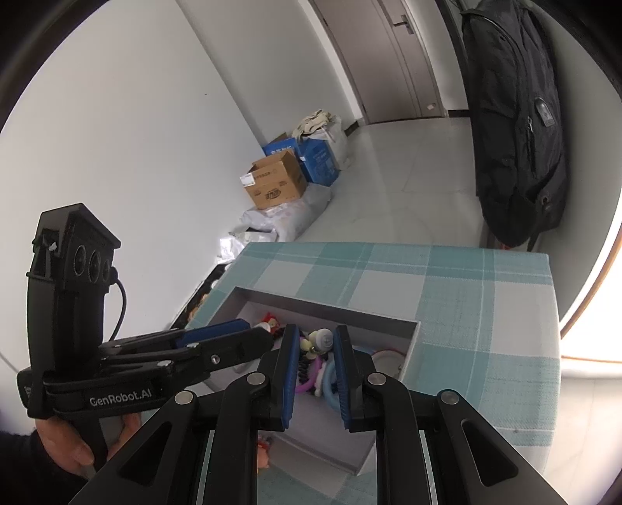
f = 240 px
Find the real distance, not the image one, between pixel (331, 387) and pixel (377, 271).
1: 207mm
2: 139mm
2
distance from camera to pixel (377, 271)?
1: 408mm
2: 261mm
2
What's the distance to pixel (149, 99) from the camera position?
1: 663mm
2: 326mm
1
